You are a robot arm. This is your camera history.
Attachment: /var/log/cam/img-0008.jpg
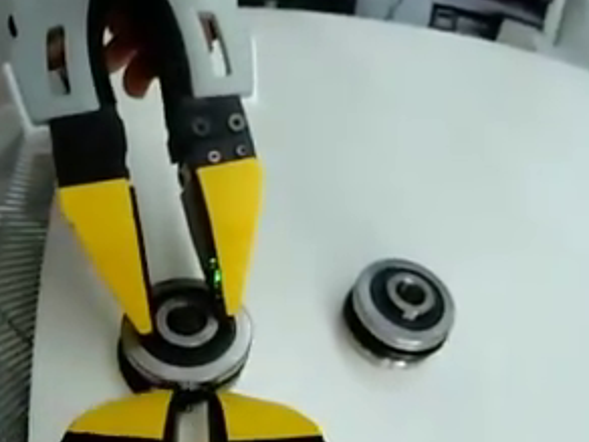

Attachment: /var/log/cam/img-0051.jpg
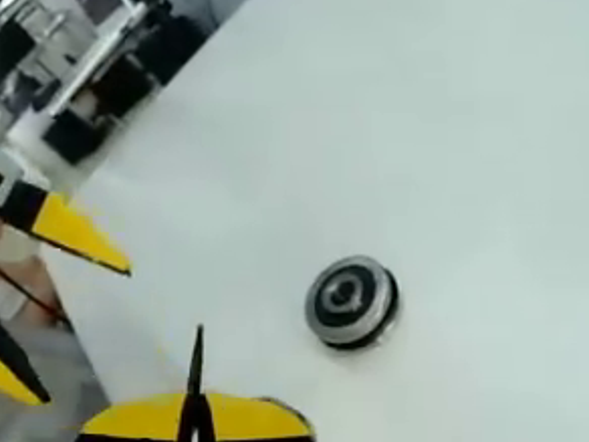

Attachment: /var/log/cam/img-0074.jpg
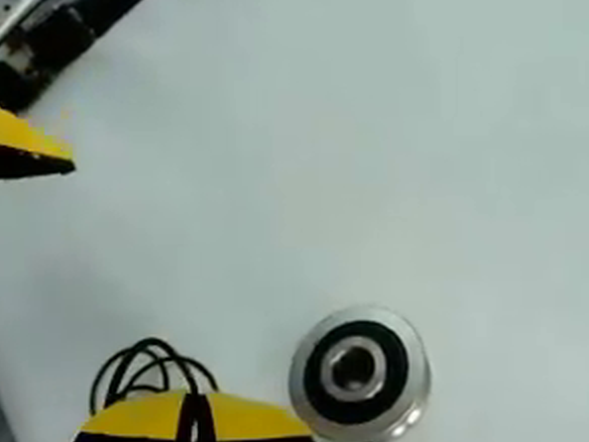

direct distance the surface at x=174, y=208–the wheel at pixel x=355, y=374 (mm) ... 145
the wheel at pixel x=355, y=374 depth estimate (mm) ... 118
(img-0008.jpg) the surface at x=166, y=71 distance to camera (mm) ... 129
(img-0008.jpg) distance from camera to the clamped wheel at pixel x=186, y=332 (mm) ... 125
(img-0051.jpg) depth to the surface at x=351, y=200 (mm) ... 253
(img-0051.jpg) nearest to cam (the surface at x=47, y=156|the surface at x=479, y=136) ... surface at x=479, y=136
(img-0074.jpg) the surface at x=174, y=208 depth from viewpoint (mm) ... 224
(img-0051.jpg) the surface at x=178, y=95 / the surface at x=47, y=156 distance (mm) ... 3326
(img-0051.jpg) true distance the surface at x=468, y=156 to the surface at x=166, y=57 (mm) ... 2818
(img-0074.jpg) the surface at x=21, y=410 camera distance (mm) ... 177
